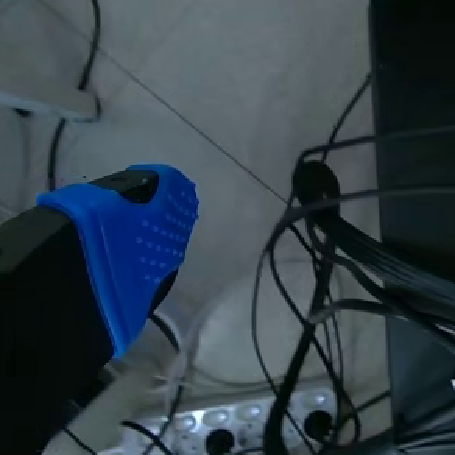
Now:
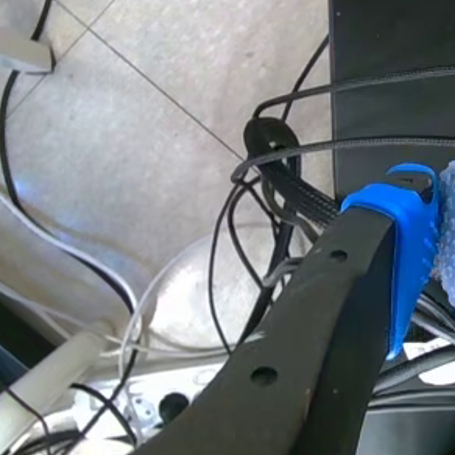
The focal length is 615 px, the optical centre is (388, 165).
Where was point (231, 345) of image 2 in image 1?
[275, 379]
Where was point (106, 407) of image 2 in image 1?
[154, 444]
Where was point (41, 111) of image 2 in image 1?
[87, 156]
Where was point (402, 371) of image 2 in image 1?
[454, 409]
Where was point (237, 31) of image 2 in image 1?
[272, 73]
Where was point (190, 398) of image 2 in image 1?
[235, 434]
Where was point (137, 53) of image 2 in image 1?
[177, 98]
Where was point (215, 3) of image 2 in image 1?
[250, 47]
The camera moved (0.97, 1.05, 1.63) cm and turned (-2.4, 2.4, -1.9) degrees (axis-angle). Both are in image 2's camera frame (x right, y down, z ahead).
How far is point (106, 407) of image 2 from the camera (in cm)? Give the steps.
Match in image 1: (154, 444)
Lens distortion: small
Without the rotation = (154, 444) rotated by (2.4, -2.4, 1.9) degrees = (120, 410)
Shift in x = 120 - 106 = 14 px
Pixels from centre = 120 - 388 = -268 px
Depth = (focal length × move right - pixels from centre × move ahead) / shift = (615 × 0.97 - (-268) × 1.63) / 14 = (596.55 - (-436.84)) / 14 = 1033.39 / 14 = 73.8 cm
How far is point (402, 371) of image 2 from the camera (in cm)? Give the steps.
Match in image 1: (454, 409)
Lens distortion: small
Without the rotation = (454, 409) rotated by (2.4, -2.4, 1.9) degrees = (420, 380)
Shift in x = 420 - 402 = 18 px
Pixels from centre = 420 - 388 = 32 px
Depth = (focal length × move right - pixels from centre × move ahead) / shift = (615 × 0.97 - 32 × 1.63) / 18 = (596.55 - 52.16) / 18 = 544.39 / 18 = 30.2 cm
